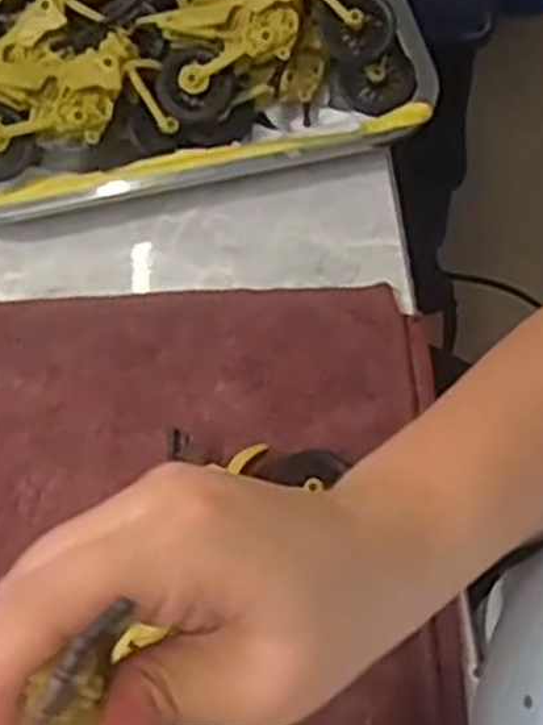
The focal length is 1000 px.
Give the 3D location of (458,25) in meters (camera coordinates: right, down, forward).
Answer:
(0.188, -0.337, 0.989)

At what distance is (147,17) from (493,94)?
1.387 m

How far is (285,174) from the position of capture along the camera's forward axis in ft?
1.651

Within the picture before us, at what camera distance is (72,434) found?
0.440 m

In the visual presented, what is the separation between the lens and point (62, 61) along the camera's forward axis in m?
0.497

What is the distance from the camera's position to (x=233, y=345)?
0.459 m

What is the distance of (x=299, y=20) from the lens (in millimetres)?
495

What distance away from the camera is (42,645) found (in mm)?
225

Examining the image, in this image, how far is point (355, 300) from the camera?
1.529 feet

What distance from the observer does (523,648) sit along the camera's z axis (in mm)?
311

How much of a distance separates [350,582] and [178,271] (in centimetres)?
25.6

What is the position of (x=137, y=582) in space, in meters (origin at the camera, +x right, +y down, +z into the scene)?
(-0.030, 0.050, 0.229)

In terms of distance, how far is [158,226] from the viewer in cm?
49.9

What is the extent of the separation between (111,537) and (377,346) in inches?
9.40

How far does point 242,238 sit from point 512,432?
21.4 cm

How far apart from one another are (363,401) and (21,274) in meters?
0.177

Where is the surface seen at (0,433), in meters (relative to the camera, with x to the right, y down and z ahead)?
(-0.115, 0.031, 0.444)
